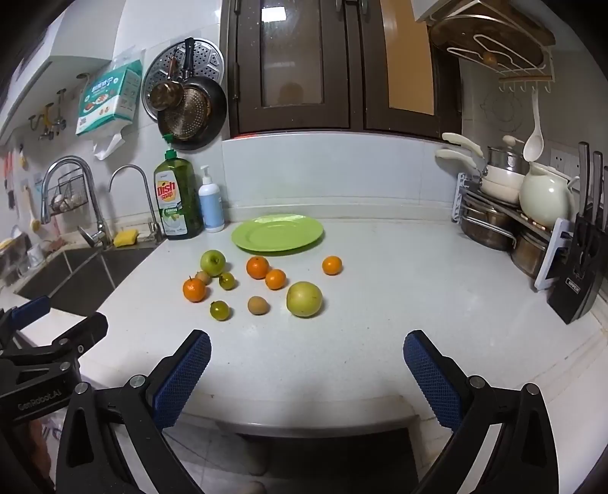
Prompt: I want to know how far the point at x=387, y=451 is from the camera. I need it in m.
Response: about 0.175m

Prompt: Please determine whether the point at x=375, y=382 is closer to the camera than the point at x=404, y=217. Yes or no?
Response: yes

Prompt: Estimate how far from the lens the point at x=371, y=198 is. I need it in m.
Response: about 0.657m

Prompt: Of the two, the point at x=224, y=231 and the point at x=316, y=432, which is closest to the camera?
Response: the point at x=316, y=432

